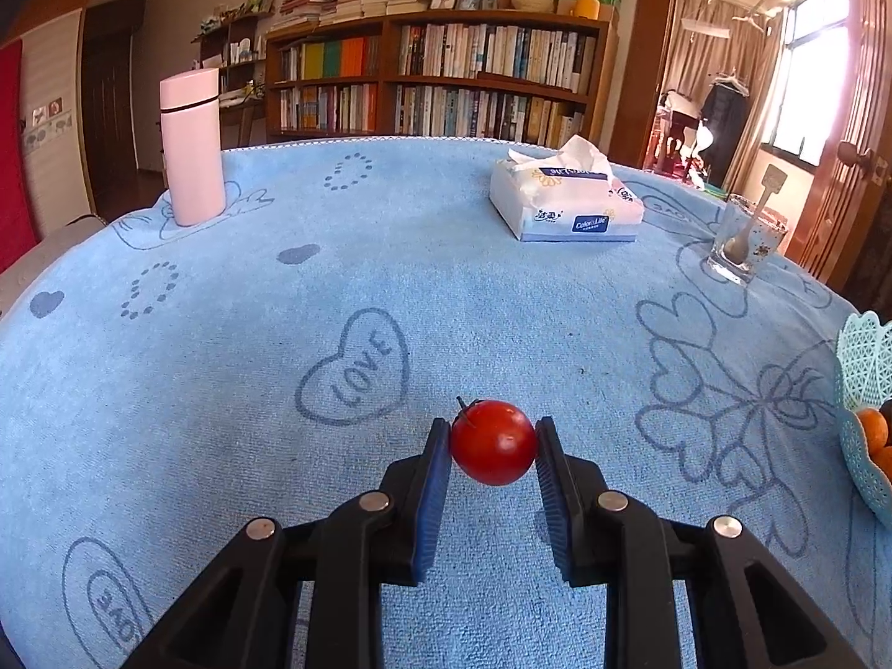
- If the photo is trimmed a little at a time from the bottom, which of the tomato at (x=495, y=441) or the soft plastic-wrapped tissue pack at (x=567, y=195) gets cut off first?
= the tomato
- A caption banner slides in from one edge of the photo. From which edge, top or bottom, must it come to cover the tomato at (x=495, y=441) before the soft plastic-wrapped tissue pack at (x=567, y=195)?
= bottom
